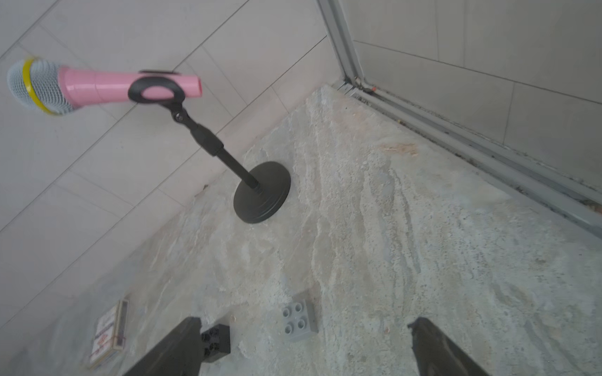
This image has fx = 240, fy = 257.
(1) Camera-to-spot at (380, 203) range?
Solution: 302 mm
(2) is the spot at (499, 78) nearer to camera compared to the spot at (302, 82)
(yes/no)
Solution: Yes
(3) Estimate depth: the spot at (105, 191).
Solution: 473 mm
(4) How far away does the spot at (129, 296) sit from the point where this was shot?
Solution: 487 mm
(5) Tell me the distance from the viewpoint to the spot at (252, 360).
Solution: 281 mm
